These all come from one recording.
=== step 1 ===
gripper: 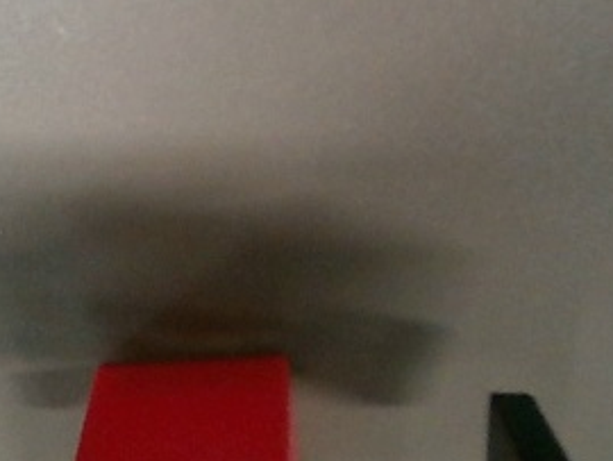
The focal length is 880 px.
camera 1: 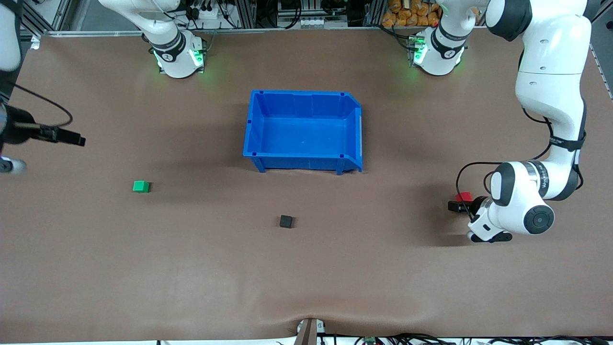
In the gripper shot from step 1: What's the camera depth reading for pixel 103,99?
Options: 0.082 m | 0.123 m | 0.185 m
0.123 m
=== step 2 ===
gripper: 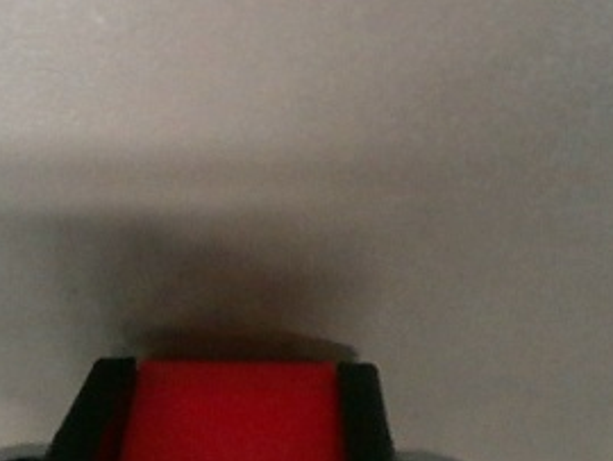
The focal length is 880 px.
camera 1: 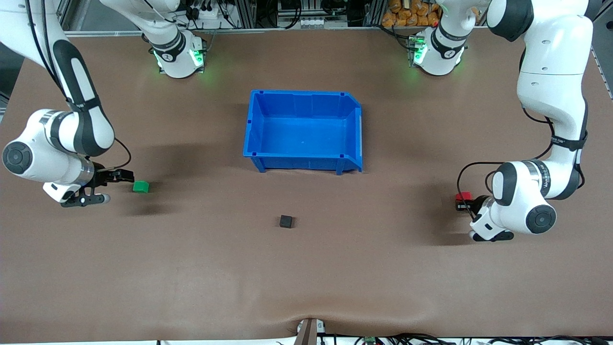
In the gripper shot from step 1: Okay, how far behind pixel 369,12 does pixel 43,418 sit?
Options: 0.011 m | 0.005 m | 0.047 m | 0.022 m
0.047 m
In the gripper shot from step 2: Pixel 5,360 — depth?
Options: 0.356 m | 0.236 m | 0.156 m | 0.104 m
0.156 m
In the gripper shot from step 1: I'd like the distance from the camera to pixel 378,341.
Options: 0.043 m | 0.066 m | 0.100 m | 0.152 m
0.152 m
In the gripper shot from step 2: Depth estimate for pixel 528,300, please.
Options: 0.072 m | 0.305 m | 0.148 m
0.148 m
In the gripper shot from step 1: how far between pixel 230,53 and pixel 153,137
0.018 m
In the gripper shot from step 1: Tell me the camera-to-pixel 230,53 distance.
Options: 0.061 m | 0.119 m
0.119 m
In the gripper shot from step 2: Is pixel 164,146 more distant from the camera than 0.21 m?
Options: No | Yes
No
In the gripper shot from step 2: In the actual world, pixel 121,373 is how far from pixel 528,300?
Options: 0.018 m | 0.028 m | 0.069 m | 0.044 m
0.069 m
